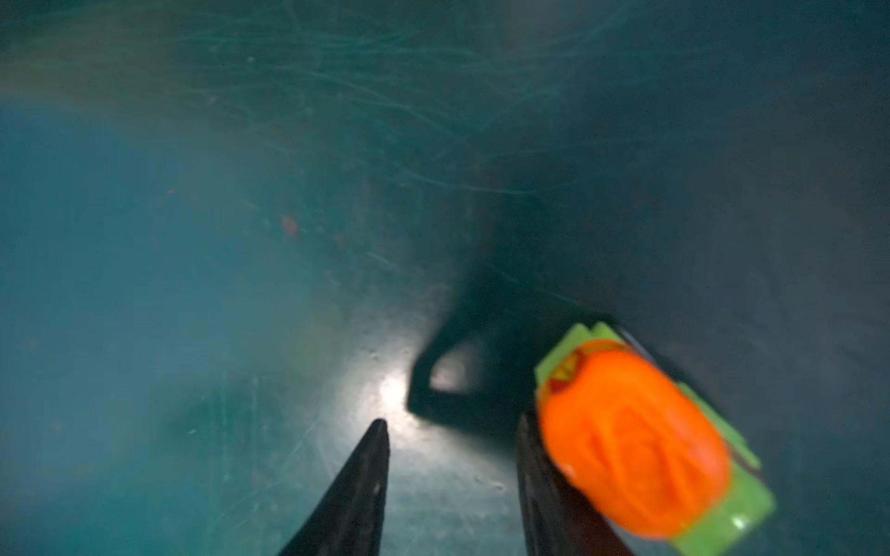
range to the orange-green truck at pixel (x=635, y=452): 5.5cm
the orange-green truck at pixel (x=635, y=452) lateral offset from jaws: 3.4cm right
